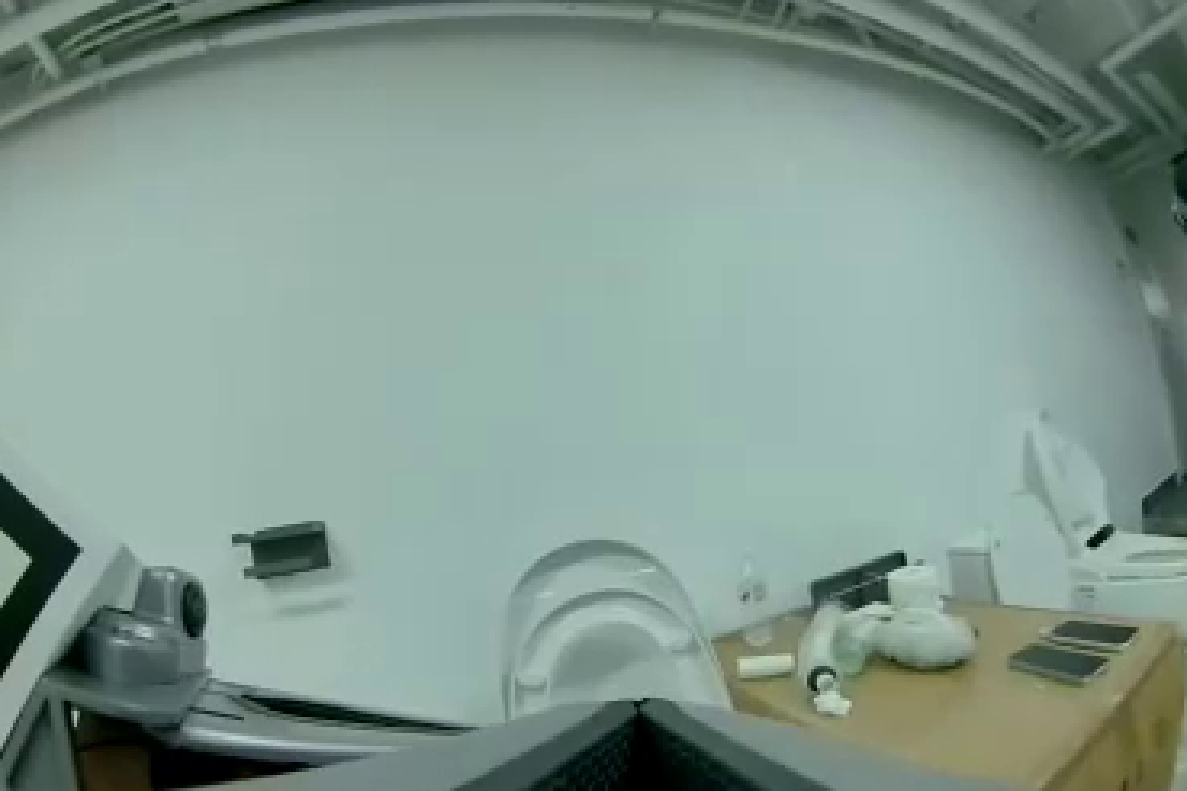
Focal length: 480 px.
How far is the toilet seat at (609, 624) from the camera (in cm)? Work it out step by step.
Physical size ~ 31.6 cm
Edge pixels: (508, 632), (697, 618)
Size in the image = sqrt((697 - 508)**2 + (632 - 618)**2) = 190 px
Depth = focal length * physical size / size in the image = 480 * 31.6 / 190 = 79.8 cm
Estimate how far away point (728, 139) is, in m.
1.322
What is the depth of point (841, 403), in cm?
132.1
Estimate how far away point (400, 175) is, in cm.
100.5
